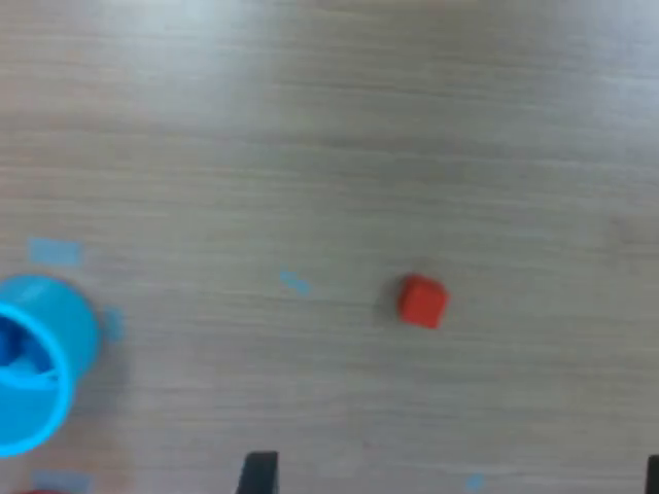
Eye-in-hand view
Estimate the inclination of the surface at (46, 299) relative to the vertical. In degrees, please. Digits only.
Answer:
7
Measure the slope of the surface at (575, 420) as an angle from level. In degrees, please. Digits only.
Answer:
0
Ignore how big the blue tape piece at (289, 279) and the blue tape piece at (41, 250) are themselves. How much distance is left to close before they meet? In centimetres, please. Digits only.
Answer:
13
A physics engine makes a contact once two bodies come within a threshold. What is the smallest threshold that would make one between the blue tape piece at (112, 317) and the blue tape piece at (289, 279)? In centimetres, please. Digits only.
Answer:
11
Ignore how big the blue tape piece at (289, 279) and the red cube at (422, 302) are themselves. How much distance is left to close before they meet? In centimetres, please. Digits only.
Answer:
6
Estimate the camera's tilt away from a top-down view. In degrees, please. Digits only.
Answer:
15
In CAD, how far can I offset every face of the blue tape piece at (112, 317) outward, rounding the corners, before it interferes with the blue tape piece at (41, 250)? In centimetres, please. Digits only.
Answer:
3
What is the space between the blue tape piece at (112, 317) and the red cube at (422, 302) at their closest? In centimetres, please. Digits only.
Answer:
19
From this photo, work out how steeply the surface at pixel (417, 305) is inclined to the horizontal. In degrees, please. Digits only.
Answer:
6
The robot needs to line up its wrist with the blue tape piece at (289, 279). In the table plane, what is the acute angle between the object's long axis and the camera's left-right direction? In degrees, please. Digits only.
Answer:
36
